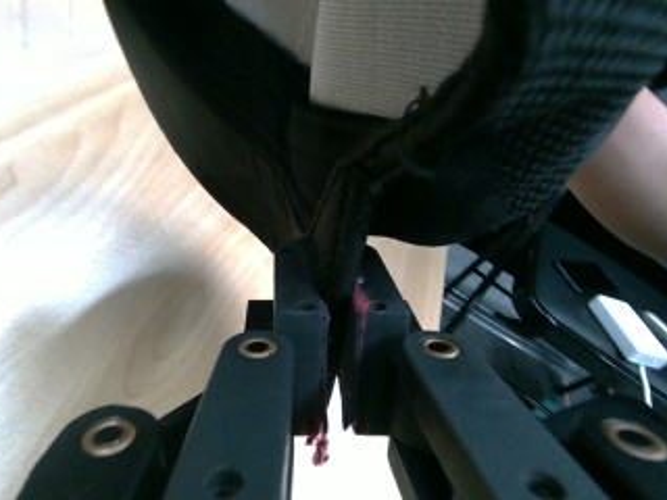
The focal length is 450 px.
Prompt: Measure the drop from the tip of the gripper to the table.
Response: 4.6 in

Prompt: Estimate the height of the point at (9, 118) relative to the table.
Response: 0.0 in

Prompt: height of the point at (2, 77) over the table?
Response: 0.6 in

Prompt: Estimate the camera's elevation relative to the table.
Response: 7.6 in

